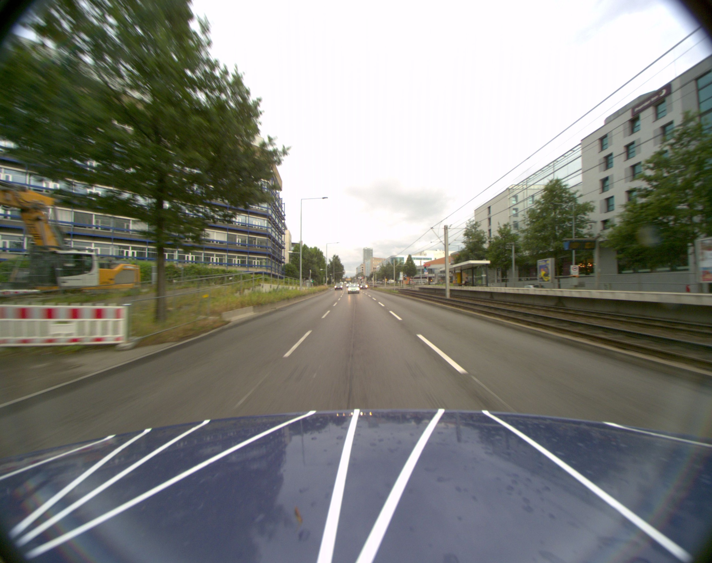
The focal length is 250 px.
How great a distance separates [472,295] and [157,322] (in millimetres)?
28658

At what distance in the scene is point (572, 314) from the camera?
13.2 meters

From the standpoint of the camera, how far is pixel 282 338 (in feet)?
25.6

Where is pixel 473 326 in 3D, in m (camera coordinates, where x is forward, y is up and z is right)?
(8.74, -1.47, 4.06)

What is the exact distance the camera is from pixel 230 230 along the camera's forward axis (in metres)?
44.9

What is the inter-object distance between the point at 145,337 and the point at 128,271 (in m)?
11.4

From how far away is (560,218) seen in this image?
104 ft

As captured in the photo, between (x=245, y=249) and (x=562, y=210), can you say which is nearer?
(x=562, y=210)

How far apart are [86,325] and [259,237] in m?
45.4

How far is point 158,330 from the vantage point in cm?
772

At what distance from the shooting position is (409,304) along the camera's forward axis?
17666 millimetres

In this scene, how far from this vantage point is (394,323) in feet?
32.2

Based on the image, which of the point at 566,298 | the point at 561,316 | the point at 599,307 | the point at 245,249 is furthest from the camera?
the point at 245,249

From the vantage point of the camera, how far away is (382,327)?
9.00 meters

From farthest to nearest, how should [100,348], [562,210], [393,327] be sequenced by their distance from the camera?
1. [562,210]
2. [393,327]
3. [100,348]

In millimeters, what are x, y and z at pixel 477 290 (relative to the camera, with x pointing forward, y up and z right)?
(26087, -685, 12514)

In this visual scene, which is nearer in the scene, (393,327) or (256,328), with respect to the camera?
(393,327)

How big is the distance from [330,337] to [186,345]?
13.6 feet

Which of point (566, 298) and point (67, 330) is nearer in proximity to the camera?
point (67, 330)

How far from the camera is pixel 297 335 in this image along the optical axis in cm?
826

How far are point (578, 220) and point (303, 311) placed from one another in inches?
1507

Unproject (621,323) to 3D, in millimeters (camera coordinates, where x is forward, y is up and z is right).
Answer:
(9450, -1474, 9985)

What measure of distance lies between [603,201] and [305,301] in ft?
136
